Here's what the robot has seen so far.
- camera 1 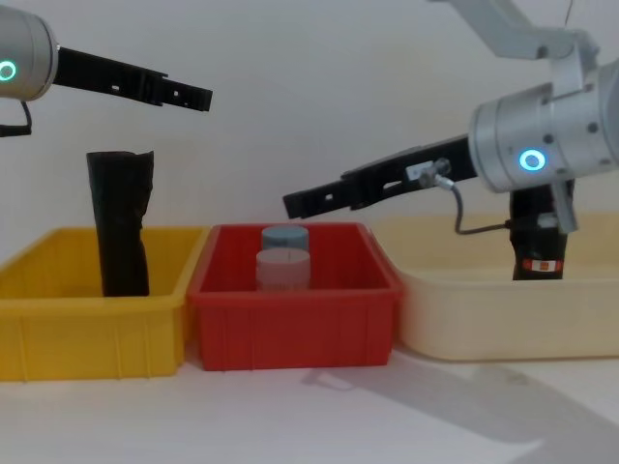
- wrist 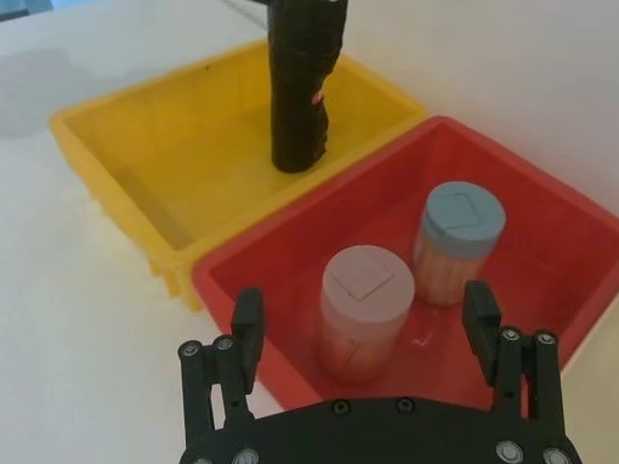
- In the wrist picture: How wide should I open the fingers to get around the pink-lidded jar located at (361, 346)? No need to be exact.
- 0.05 m
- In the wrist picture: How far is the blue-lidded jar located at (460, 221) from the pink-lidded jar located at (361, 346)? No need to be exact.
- 0.10 m
